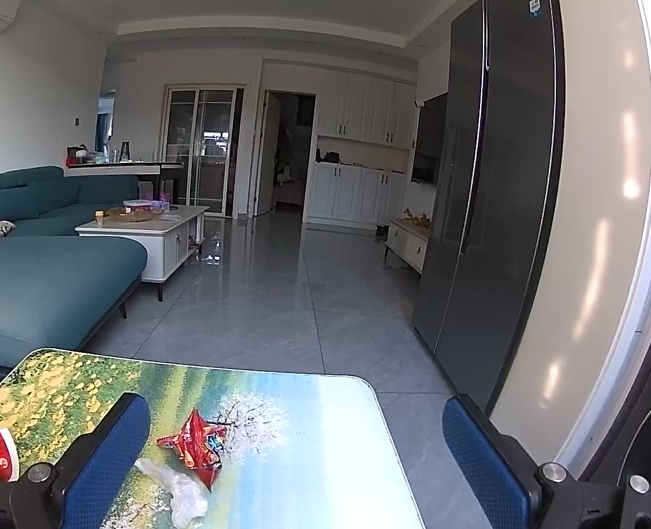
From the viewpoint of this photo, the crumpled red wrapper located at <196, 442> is 0.31 metres away.
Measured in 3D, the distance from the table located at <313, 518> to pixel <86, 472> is 0.31 metres.
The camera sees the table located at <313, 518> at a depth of 0.28 metres.
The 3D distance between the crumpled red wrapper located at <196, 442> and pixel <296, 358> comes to 1.19 metres.
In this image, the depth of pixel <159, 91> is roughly 4.28 metres.
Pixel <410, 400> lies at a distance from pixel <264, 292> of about 1.25 metres.
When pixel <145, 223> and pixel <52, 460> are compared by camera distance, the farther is pixel <145, 223>.
